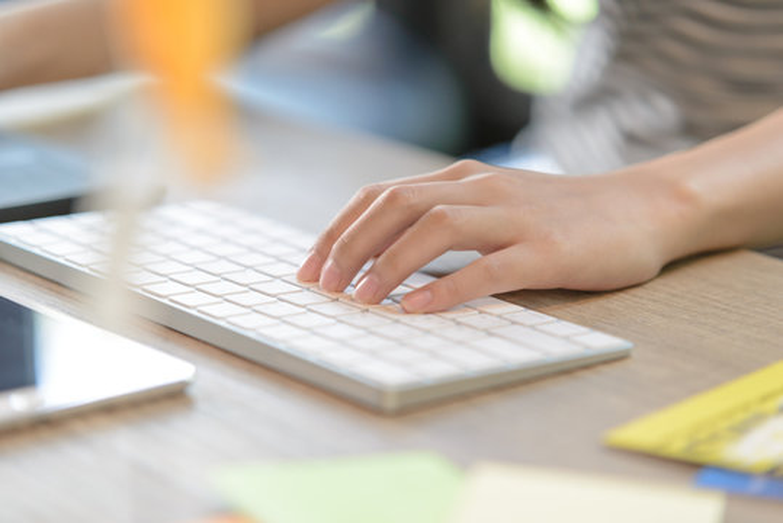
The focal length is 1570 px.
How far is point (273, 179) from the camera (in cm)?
82.6
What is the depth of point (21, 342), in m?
0.546
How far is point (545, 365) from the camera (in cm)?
55.9
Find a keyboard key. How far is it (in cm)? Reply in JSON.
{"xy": [493, 305], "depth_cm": 61.1}
